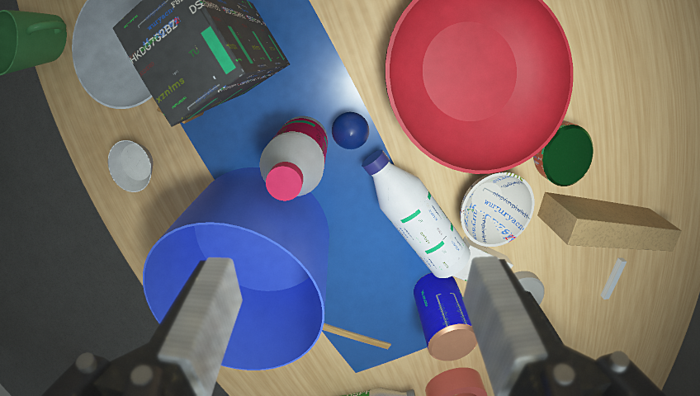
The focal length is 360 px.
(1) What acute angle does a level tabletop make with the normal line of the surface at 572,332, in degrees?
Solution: 90°
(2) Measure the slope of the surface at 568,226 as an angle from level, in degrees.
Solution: 90°
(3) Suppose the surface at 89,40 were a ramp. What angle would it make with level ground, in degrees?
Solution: 65°
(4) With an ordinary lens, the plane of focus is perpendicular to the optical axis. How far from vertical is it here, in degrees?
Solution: 67°
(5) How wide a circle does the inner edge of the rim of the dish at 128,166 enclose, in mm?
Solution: 70 mm
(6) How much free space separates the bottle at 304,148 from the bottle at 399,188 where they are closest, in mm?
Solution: 43 mm
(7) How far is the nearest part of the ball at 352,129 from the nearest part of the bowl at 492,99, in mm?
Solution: 35 mm
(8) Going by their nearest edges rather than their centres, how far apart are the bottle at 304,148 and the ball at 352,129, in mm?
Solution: 7 mm
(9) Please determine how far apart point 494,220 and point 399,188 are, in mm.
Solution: 158 mm
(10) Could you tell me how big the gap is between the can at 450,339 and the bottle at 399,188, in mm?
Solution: 18 mm
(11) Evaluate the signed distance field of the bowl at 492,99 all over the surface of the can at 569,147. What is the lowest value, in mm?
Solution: 24 mm
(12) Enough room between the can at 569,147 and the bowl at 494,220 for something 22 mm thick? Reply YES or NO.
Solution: YES
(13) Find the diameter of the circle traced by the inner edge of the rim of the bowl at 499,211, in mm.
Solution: 94 mm
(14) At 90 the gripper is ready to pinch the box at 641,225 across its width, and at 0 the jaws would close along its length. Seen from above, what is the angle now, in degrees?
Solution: 7°
